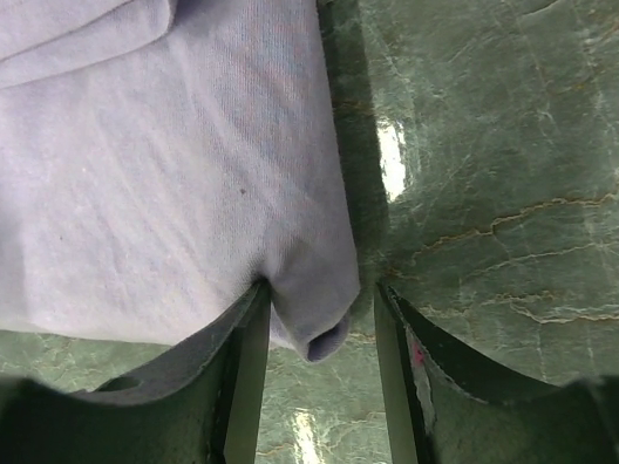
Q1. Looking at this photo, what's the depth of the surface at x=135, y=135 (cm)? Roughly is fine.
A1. 15 cm

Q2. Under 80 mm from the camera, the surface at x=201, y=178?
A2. no

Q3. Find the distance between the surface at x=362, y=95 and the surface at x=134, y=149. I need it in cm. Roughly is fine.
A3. 8 cm

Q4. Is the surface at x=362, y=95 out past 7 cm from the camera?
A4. yes

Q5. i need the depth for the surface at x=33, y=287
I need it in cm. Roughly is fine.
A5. 21 cm

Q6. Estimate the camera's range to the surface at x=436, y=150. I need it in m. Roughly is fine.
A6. 0.13 m

